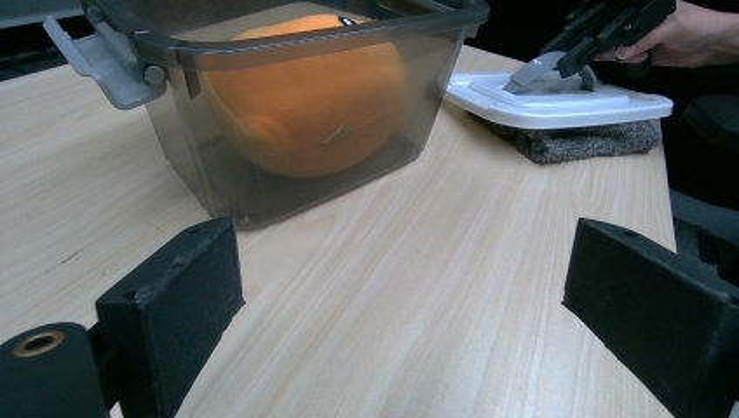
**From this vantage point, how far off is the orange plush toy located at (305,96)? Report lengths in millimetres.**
211

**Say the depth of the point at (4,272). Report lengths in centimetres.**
21.5

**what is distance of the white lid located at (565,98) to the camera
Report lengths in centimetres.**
39.6

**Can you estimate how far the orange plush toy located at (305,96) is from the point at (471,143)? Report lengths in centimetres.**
21.3

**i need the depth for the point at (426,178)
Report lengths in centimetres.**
32.5

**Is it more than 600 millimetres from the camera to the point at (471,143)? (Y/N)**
N.

